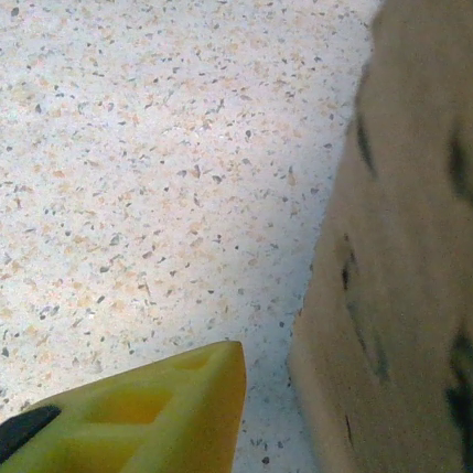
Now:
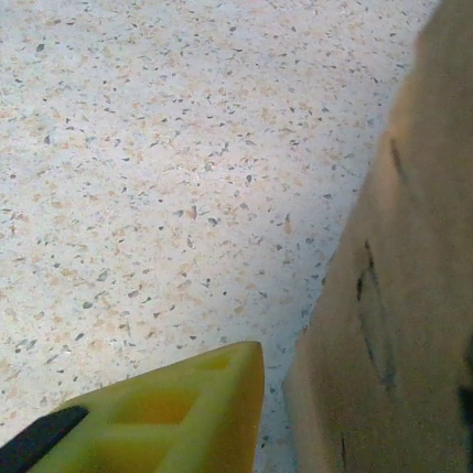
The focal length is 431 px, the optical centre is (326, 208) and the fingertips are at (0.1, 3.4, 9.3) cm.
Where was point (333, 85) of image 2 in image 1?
[323, 33]
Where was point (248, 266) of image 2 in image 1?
[257, 219]
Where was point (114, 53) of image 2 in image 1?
[93, 13]
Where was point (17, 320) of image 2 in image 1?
[36, 288]
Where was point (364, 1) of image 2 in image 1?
out of view
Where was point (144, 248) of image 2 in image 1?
[153, 210]
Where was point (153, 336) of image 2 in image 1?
[173, 294]
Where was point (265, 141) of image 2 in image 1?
[260, 95]
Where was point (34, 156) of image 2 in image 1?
[27, 126]
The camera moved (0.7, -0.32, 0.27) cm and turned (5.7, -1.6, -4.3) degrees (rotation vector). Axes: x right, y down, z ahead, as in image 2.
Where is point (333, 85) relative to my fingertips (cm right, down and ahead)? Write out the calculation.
Same point in image 1: (323, 33)
Lens distortion: small
Corrected for the turn = (323, 33) rotated by (-5.7, 1.6, 4.3) degrees = (346, 82)
Parallax in x = 346 - 333 = 13 px
Pixels from centre = 346 - 326 = 20 px
Depth = (focal length × move right - pixels from centre × move ahead) / parallax = (431 × 0.7 - 20 × 0.27) / 13 = (301.7 - 5.4) / 13 = 296.3 / 13 = 22.8 cm
Right of the camera = (x - centre x) × depth / focal length = (333 - 326) × 22.8 / 431 = 0.4 cm
Down from the camera = (y - centre y) × depth / focal length = (85 - 208) × 22.8 / 431 = -6.5 cm
From the fingertips = (right, down, depth) - fingertips = (0.4, -6.5, 22.8) - (0.1, 3.4, 9.3) = (0.3, -9.9, 13.5) cm
Between the fingers? no
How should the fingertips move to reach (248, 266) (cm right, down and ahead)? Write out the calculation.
Same point in image 1: (257, 219)
Lens distortion: small
Corrected for the turn = (257, 219) rotated by (-5.7, 1.6, 4.3) degrees = (267, 257)
Parallax in x = 267 - 248 = 19 px
Pixels from centre = 267 - 326 = -59 px
Depth = (focal length × move right - pixels from centre × move ahead) / parallax = (431 × 0.7 - (-59) × 0.27) / 19 = (301.7 - (-15.93)) / 19 = 317.63 / 19 = 16.7 cm
Right of the camera = (x - centre x) × depth / focal length = (248 - 326) × 16.7 / 431 = -3.0 cm
Down from the camera = (y - centre y) × depth / focal length = (266 - 208) × 16.7 / 431 = 2.2 cm
From the fingertips = (right, down, depth) - fingertips = (-3.0, 2.2, 16.7) - (0.1, 3.4, 9.3) = (-3.1, -1.2, 7.4) cm
Between the fingers? no
